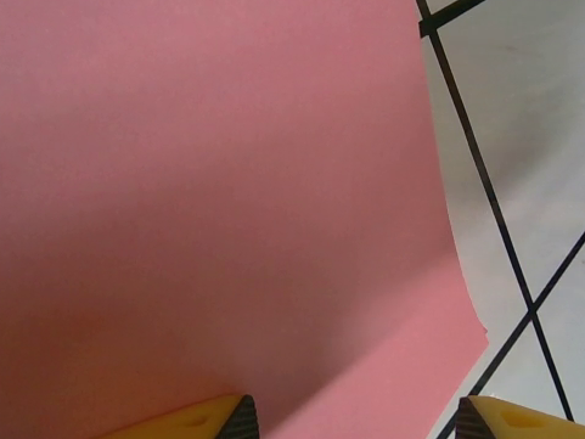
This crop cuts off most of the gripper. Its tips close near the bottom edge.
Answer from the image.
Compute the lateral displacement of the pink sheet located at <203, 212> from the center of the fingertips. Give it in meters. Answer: Maybe 0.029m left.
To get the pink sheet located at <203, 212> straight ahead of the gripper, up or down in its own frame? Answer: It's up in the gripper's frame.
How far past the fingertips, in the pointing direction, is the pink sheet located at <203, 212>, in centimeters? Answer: Estimated 1.5cm.
